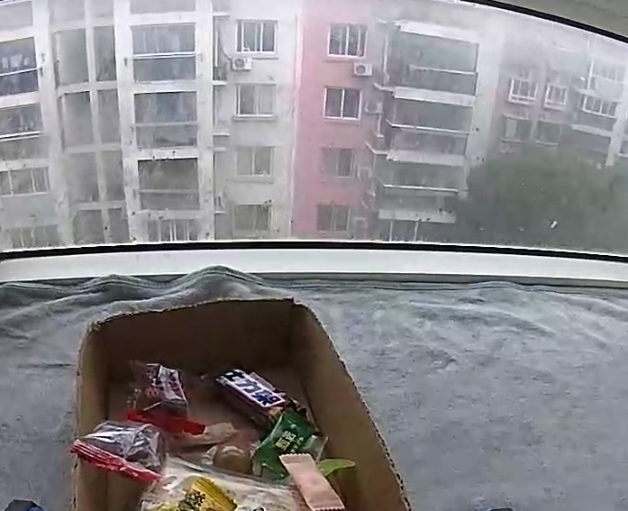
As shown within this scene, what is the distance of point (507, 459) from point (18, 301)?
1.594 ft

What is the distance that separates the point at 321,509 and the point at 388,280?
33.6 cm

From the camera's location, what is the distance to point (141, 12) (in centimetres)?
47.0

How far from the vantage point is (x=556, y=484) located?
36.7 cm

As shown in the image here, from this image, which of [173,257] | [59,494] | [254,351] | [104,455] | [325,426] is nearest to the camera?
[104,455]

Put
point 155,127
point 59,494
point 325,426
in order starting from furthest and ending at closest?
1. point 155,127
2. point 325,426
3. point 59,494

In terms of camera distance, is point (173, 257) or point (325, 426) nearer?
point (325, 426)

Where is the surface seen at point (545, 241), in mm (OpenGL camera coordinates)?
(290, 27, -657)

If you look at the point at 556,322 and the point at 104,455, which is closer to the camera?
the point at 104,455

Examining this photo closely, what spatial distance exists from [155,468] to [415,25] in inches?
18.06

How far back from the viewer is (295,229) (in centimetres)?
60.6

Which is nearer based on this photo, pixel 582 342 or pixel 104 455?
pixel 104 455

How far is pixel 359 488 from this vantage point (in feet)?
1.066

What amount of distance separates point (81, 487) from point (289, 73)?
0.413 m

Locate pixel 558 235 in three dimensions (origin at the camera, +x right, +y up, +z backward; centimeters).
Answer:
(30.8, 3.5, -65.6)

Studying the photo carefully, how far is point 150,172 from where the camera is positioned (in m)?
0.550

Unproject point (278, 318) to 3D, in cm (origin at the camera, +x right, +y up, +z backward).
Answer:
(-2.8, -5.0, -44.1)

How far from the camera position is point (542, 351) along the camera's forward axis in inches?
20.35

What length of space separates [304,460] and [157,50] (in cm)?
39.1

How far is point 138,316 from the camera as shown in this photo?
40.6 centimetres

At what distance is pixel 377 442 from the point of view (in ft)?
1.027

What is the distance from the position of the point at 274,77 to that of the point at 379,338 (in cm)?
27.0

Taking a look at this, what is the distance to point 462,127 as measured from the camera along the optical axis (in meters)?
0.575
